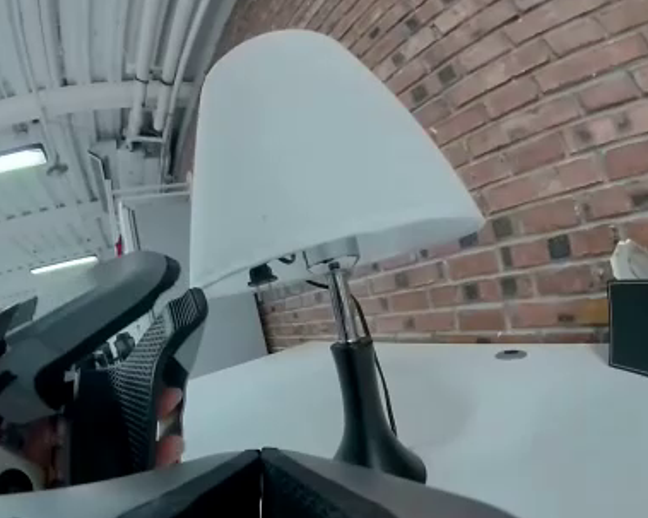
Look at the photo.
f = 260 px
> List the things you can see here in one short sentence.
There is a table lamp, a white tabletop, a brick wall, ceiling pipes and lights, a hand-held device with fingers behind it, and a dark boxy object at the right.
> Less than 9 cm between the lens and the shade near x=310, y=147?
no
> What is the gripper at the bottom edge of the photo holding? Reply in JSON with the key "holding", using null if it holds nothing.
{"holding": null}
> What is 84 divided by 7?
It's 12.
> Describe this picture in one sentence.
A table lamp with a white shade and a dark base stands on a white surface in front of a brick wall, with another hand-held device at the left.
